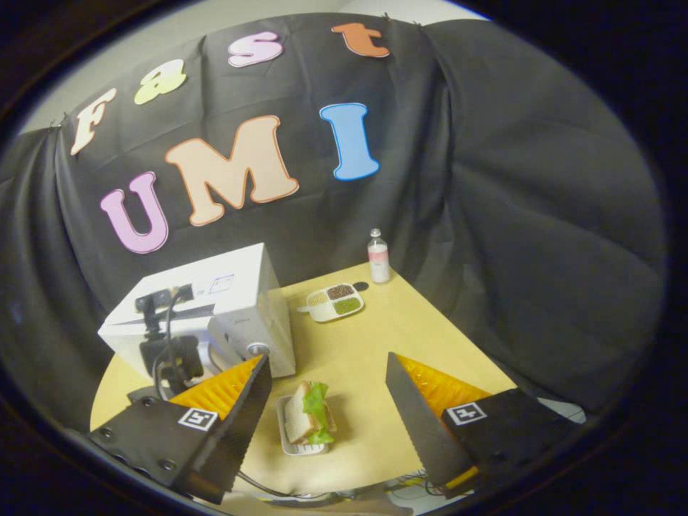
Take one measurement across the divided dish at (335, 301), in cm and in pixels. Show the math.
True span ≈ 16.3 cm
Opposite edges: (305, 311), (359, 294)
Apparent span = √((359 - 305)² + (311 - 294)²) = 57 px
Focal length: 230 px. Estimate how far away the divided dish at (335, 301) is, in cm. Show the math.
Distance = focal length × true span / apparent span = 230 × 16.3 / 57 = 65.8 cm
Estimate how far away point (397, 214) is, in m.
0.76
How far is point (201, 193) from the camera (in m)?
0.58
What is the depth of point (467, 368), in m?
0.34
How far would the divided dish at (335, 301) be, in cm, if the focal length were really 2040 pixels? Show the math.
Distance = focal length × true span / apparent span = 2040 × 16.3 / 57 = 583.4 cm
